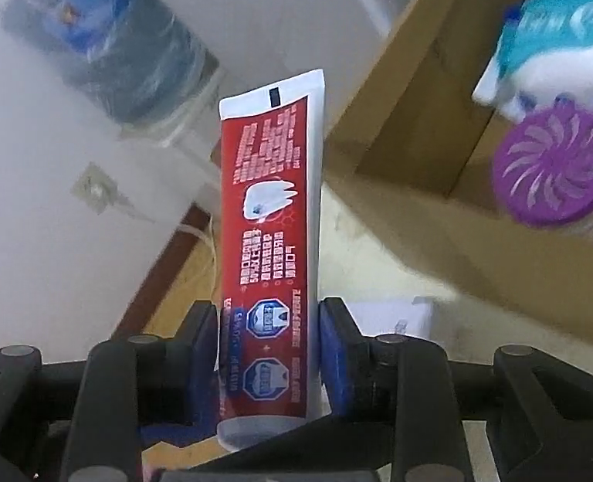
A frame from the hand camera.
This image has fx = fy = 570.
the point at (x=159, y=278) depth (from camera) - 55.7 inches
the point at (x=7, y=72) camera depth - 38.7 inches
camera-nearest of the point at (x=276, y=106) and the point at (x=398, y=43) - the point at (x=276, y=106)
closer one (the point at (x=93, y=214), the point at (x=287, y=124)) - the point at (x=287, y=124)
